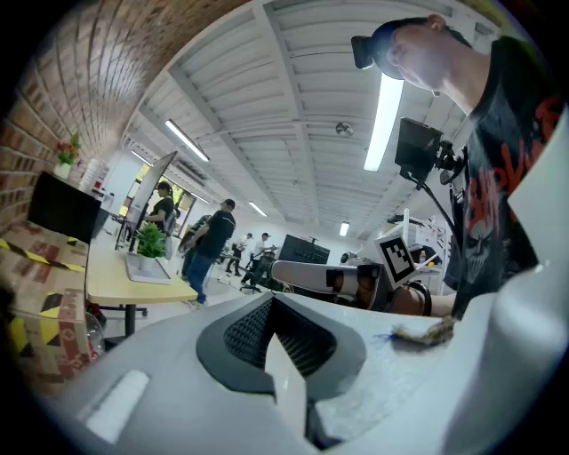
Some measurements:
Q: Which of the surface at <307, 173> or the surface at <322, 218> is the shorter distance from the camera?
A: surface at <307, 173>
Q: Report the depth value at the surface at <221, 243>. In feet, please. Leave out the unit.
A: 5.6
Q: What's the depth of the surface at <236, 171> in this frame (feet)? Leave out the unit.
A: 11.8
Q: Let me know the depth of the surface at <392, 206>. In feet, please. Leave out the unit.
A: 8.6
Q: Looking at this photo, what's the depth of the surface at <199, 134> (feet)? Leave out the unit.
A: 7.7
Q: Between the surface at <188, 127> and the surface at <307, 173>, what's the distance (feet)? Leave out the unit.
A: 9.3
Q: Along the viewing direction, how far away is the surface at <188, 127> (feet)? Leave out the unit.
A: 7.1
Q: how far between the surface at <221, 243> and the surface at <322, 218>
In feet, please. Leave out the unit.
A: 12.9
